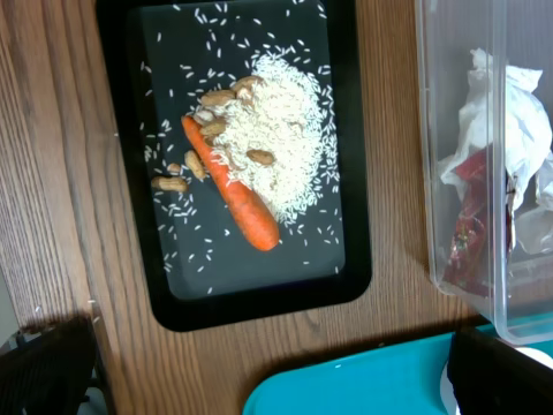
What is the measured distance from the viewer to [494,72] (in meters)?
0.249

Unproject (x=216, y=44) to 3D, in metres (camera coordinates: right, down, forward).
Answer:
(-0.049, -0.131, 0.301)

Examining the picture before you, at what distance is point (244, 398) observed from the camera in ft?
1.203

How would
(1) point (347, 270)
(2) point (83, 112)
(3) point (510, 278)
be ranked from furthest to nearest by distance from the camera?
1. (3) point (510, 278)
2. (1) point (347, 270)
3. (2) point (83, 112)

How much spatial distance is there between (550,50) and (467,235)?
195mm

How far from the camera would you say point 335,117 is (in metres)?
0.329

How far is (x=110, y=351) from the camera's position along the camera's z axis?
1.095 ft

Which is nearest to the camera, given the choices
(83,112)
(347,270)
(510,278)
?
(83,112)

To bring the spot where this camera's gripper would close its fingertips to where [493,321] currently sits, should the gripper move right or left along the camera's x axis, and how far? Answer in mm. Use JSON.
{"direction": "right", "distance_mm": 163}

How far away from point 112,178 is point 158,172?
3.8 centimetres

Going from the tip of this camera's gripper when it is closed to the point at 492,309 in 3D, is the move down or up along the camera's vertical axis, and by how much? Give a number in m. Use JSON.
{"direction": "down", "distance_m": 0.042}

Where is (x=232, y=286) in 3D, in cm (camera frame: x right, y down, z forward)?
(-4.1, 7.2, 34.2)

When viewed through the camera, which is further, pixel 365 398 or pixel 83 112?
pixel 365 398

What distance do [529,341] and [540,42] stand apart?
0.882 ft

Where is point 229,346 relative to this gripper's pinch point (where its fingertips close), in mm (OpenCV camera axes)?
(-43, 98, 258)

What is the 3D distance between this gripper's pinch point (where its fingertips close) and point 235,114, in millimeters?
233

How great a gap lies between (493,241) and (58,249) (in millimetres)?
340

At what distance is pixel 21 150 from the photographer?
0.291 m

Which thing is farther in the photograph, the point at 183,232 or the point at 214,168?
the point at 183,232

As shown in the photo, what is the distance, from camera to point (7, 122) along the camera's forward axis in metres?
0.286

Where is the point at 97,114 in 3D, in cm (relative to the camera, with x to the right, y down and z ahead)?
(-14.3, -7.4, 29.6)

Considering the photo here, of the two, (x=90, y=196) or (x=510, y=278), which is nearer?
(x=90, y=196)

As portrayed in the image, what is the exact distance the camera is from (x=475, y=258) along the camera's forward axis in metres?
0.312

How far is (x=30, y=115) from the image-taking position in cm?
28.7

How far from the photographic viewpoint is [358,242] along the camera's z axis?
35.4cm

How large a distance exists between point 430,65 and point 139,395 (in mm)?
402

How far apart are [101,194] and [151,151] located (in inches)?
2.14
